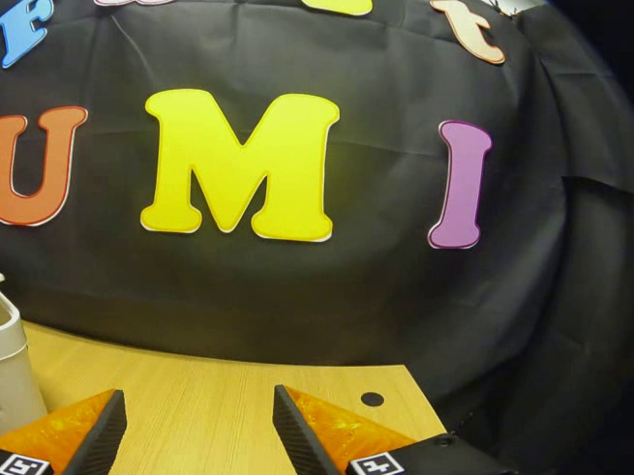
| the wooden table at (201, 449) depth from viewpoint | 0.36 m. |
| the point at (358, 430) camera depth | 0.10 m. |
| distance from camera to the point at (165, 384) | 0.50 m. |
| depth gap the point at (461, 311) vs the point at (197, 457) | 0.34 m. |
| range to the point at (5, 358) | 0.18 m. |
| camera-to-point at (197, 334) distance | 0.60 m. |
